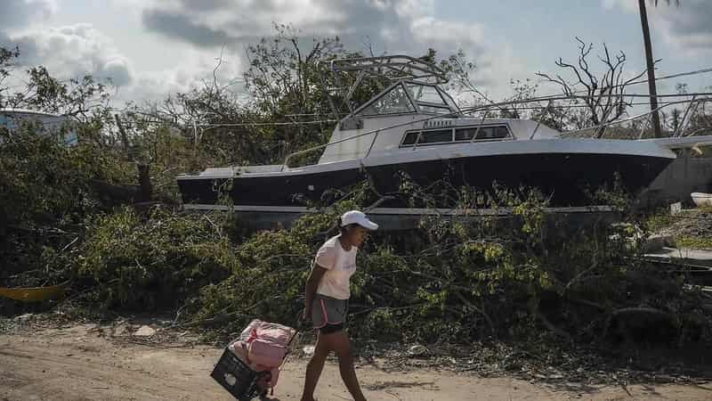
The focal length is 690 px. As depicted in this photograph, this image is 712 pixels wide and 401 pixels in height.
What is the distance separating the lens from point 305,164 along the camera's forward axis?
39.9 ft

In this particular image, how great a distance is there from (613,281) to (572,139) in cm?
191

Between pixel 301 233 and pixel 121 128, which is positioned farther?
pixel 121 128

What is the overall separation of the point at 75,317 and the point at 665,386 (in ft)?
22.1

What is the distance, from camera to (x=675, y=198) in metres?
14.1

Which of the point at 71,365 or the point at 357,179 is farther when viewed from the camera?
the point at 357,179

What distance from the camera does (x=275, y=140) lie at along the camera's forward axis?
15.4m

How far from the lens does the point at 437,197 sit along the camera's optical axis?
8781 millimetres

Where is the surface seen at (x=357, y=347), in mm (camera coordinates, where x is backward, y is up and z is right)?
(-6969, -1485, 14)

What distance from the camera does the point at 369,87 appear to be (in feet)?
43.9

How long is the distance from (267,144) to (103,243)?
6.86 m

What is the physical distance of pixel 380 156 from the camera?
9.25 meters

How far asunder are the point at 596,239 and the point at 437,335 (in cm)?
195

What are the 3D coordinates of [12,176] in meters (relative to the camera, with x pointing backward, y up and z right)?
(-10.20, 0.35, -5.10)

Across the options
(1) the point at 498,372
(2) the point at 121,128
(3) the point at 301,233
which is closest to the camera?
(1) the point at 498,372

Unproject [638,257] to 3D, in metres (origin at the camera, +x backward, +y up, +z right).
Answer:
(-6.98, -0.58, 2.87)

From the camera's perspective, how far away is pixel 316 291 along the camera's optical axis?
4.83 m

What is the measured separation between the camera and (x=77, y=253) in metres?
9.67

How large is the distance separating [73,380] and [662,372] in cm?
522

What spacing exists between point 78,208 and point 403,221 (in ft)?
18.0

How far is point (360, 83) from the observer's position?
42.2 ft

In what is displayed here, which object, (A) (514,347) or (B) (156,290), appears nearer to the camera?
(A) (514,347)

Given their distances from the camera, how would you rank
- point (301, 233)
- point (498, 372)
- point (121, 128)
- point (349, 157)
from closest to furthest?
1. point (498, 372)
2. point (301, 233)
3. point (349, 157)
4. point (121, 128)
